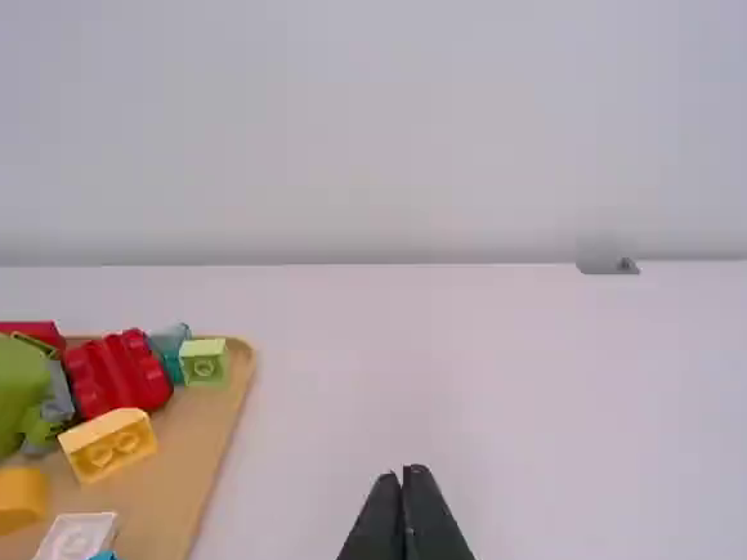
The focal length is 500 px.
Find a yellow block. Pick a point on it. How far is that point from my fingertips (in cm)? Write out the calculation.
Where the fingertips would meet: pixel (403, 496), depth: about 9.5 cm
Yellow block: pixel (116, 438), depth: about 31.3 cm
Ahead = object depth - fingertip depth = 31.3 - 9.5 = 21.8 cm
Right of the fingertips: about -17.9 cm
Down from the fingertips: about 4.4 cm
Total distance = sqrt(ahead^2 + right^2 + down^2) = sqrt(21.8^2 + (-17.9)^2 + 4.4^2) = 28.5 cm
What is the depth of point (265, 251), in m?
0.585
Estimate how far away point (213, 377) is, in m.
0.386
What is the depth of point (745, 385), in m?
0.398
